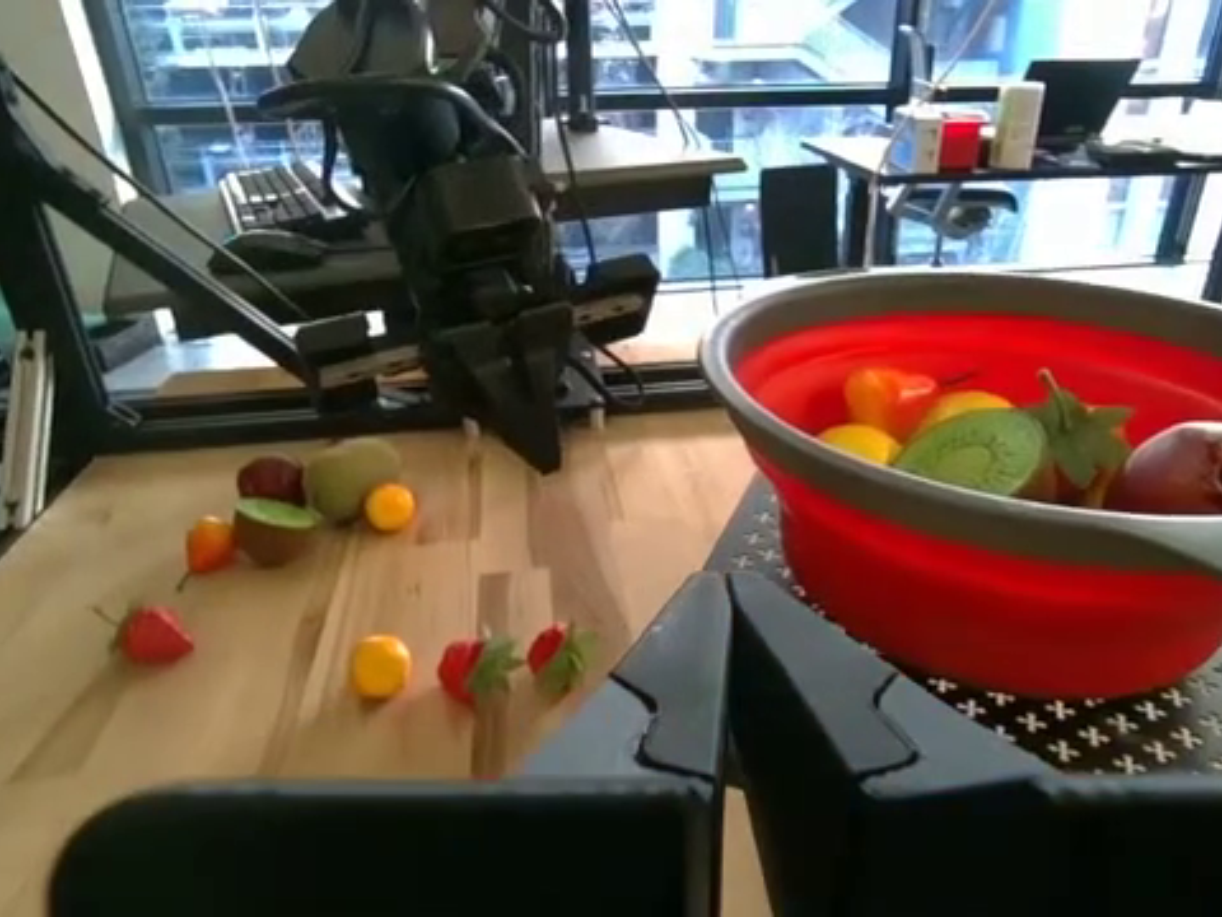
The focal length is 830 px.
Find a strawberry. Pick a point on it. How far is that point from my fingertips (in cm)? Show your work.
Where the fingertips would meet: pixel (737, 598), depth: about 10.9 cm
Strawberry: pixel (479, 663), depth: about 41.5 cm
Ahead = object depth - fingertip depth = 41.5 - 10.9 = 30.6 cm
Right of the fingertips: about -10.0 cm
Down from the fingertips: about 8.5 cm
Distance = sqrt(ahead^2 + right^2 + down^2) = sqrt(30.6^2 + (-10.0)^2 + 8.5^2) = 33.3 cm
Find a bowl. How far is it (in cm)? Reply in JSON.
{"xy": [1034, 599], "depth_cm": 19.2}
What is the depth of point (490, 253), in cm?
40.1
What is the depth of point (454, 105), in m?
0.392
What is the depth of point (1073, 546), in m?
0.172
